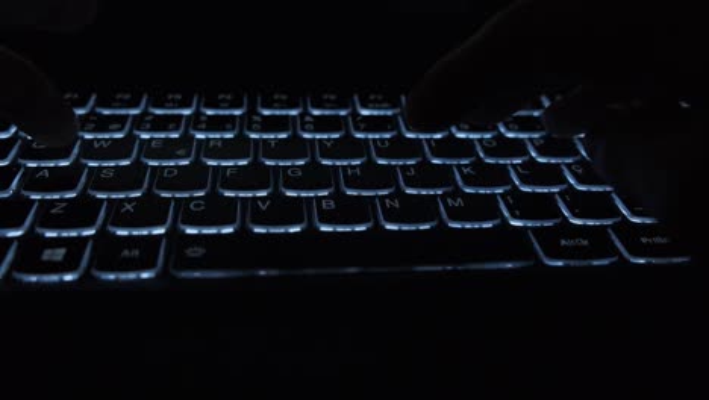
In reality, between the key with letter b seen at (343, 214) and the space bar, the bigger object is the space bar.
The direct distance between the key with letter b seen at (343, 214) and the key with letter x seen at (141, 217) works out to 2 inches.
